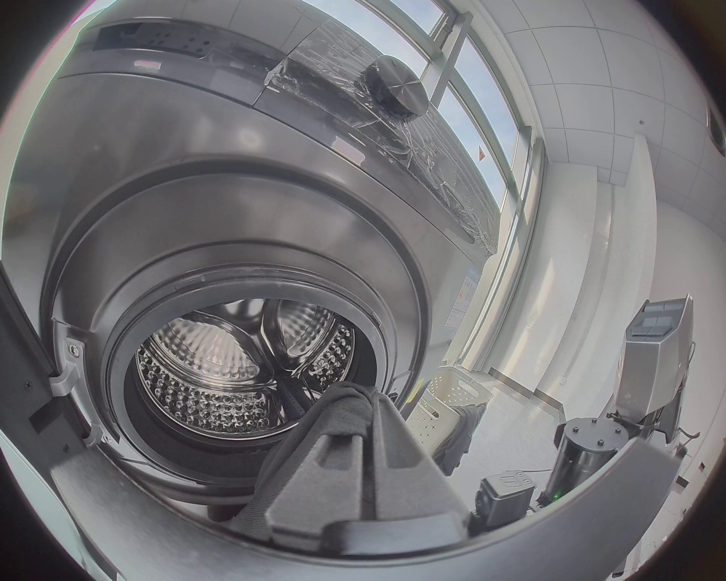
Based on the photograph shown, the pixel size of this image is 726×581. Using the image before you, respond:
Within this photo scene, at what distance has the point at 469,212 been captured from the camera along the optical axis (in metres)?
0.215

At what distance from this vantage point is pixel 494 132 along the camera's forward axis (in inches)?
44.01

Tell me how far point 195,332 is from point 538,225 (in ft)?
9.369

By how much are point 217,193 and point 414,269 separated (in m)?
0.188

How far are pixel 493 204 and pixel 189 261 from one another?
1.298 feet

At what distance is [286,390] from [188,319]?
28.7cm

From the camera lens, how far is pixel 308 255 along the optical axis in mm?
149

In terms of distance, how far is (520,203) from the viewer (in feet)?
5.294

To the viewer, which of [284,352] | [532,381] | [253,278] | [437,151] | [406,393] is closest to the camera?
[253,278]

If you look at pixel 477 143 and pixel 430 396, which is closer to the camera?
pixel 430 396

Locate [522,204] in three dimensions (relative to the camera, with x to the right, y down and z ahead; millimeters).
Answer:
(1710, -918, 1625)

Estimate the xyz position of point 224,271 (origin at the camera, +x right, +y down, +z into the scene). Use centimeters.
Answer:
(-9.0, -1.3, 11.2)

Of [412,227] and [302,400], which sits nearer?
[412,227]

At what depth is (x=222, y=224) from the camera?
0.106 m

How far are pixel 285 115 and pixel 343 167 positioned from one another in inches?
2.08

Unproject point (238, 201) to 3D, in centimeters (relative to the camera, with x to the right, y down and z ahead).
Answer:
(-7.8, -5.7, 10.5)

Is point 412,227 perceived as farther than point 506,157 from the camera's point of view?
No

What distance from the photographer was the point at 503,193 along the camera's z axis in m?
1.611

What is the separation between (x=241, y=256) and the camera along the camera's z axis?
0.120 m

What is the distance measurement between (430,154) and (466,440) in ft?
2.311

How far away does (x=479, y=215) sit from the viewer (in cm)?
23.8

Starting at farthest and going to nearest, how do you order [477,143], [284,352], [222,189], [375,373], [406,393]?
[477,143] → [284,352] → [406,393] → [375,373] → [222,189]

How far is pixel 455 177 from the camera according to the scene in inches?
7.46
